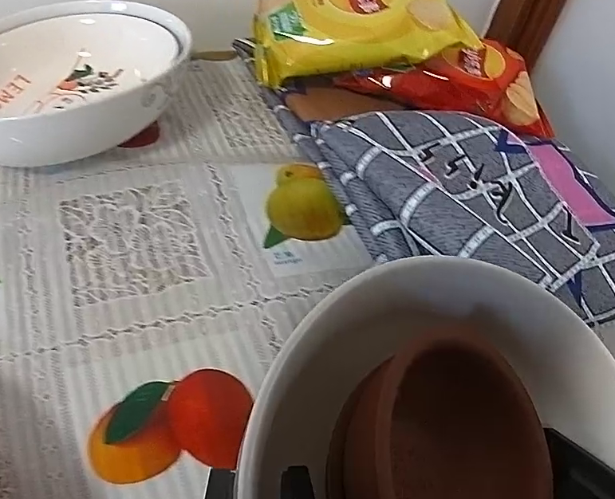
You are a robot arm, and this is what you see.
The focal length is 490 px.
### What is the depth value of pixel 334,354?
I'd estimate 116 mm.

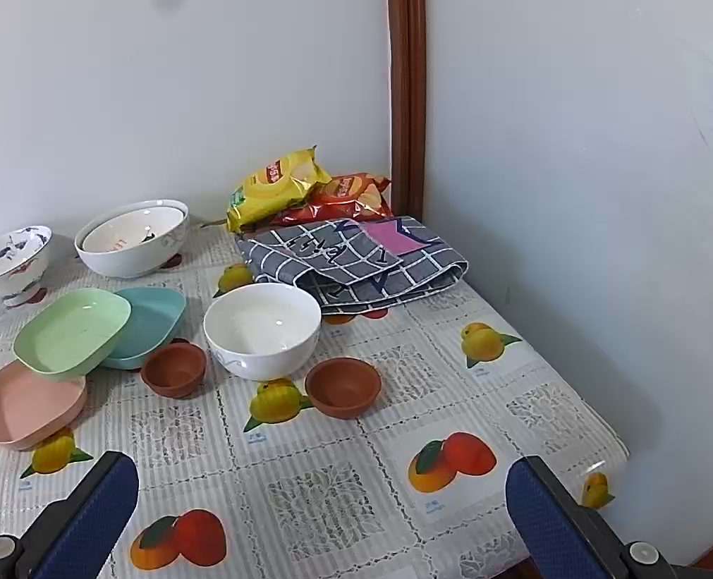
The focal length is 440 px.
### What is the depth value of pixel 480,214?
I'd estimate 731 mm.

